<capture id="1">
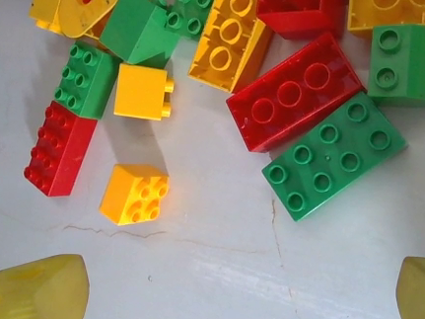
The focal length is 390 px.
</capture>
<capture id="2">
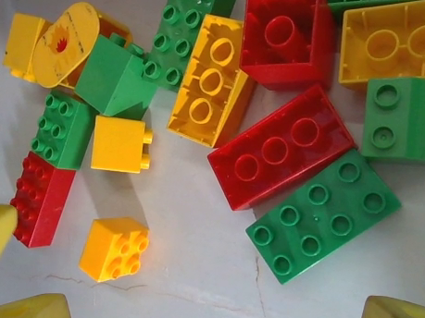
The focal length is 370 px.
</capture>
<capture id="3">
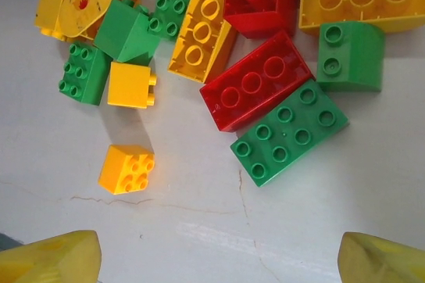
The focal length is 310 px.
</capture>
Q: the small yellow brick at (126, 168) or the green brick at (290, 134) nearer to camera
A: The green brick
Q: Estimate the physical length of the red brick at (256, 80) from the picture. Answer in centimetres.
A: 6.3 centimetres
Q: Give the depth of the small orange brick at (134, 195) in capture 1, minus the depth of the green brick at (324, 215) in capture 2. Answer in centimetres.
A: 6.6 centimetres
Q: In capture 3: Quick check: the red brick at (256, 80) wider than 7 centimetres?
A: Nope
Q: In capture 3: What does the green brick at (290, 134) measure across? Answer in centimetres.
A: 3.0 centimetres
